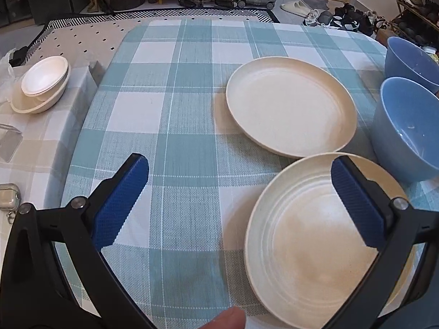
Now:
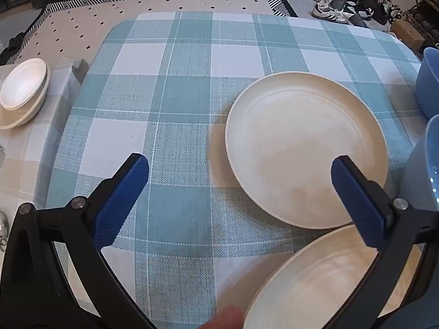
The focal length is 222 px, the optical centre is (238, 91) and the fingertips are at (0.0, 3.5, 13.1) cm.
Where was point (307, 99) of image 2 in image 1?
[289, 77]
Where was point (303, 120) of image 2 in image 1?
[287, 90]
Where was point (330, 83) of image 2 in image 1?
[306, 64]
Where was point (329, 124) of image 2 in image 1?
[308, 94]
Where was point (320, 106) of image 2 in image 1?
[300, 81]
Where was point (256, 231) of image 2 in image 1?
[253, 166]
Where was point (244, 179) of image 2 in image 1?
[242, 124]
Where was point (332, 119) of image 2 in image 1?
[310, 91]
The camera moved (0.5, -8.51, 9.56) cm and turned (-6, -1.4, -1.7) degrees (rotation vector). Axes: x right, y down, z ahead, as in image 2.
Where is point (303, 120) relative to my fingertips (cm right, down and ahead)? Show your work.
Match in image 1: (287, 90)
Lens distortion: small
Without the rotation = (287, 90) rotated by (6, 1.4, 1.7) degrees = (293, 68)
Disparity in y = 68 − 120 = -52 px
Pixels from centre = 68 − 91 = -23 px
Depth = (focal length × move down − pixels from centre × move ahead) ÷ disparity = (222 × (-8.51) − (-23) × 9.56) ÷ (-52) = (-1889.22 − (-219.88)) ÷ (-52) = -1669.34 ÷ (-52) = 32.1 cm
Right of the camera ≈ 9.7 cm
Down from the camera ≈ 4.4 cm
Offset = (right, down, depth) − fingertips = (9.7, 4.4, 32.1) − (0.0, 3.5, 13.1) = (9.7, 0.9, 19.0) cm
Is that point where the fingertips would close? no
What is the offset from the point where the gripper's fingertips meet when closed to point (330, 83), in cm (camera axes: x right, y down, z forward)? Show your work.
Match in image 1: (306, 64)
Lens distortion: small
Without the rotation = (306, 64) rotated by (6, 1.4, 1.7) degrees = (314, 42)
Disparity in y = 42 − 83 = -41 px
Pixels from centre = 42 − 91 = -49 px
Depth = (focal length × move down − pixels from centre × move ahead) ÷ disparity = (222 × (-8.51) − (-49) × 9.56) ÷ (-41) = (-1889.22 − (-468.44)) ÷ (-41) = -1420.78 ÷ (-41) = 34.7 cm
Right of the camera ≈ 15.2 cm
Down from the camera ≈ -1.3 cm
Offset = (right, down, depth) − fingertips = (15.2, -1.3, 34.7) − (0.0, 3.5, 13.1) = (15.2, -4.8, 21.6) cm
Is that point where the fingertips would close? no
